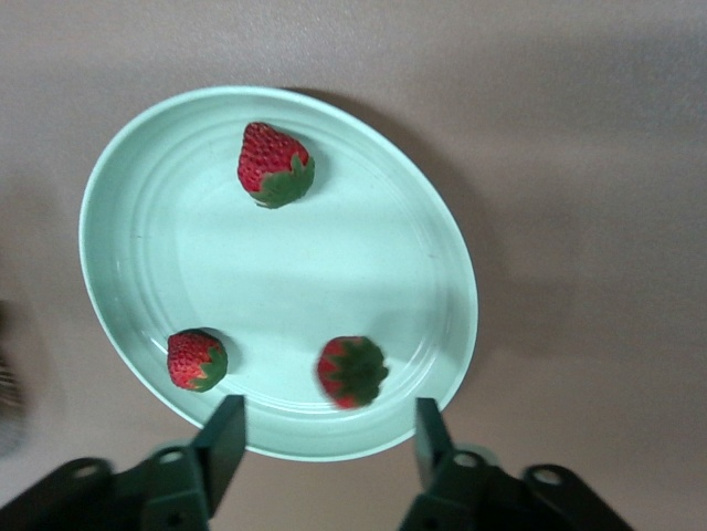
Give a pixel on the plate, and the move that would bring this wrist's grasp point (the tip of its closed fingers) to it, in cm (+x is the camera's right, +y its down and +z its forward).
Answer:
[275,277], offset (-3.2, -5.9, 6.0)

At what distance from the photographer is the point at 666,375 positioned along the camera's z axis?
0.669 ft

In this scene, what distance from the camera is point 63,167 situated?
22.8 cm

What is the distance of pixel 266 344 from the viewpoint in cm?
24.4

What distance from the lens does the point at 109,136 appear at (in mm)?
214

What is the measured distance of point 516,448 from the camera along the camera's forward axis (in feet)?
0.792

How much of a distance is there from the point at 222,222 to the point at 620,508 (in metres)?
0.273

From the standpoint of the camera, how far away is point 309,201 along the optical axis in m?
0.202

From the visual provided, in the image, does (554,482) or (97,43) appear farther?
(97,43)

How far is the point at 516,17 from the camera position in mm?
158

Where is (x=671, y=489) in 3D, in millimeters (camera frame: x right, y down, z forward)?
(170, 119, 230)

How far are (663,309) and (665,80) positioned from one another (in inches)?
3.83

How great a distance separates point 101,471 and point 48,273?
209mm

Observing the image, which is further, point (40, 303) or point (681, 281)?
point (40, 303)

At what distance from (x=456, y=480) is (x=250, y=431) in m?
0.180

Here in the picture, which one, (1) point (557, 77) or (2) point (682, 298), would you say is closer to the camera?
(1) point (557, 77)

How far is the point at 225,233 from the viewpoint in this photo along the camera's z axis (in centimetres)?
22.0

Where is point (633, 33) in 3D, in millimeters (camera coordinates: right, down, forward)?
(99, -85, 152)
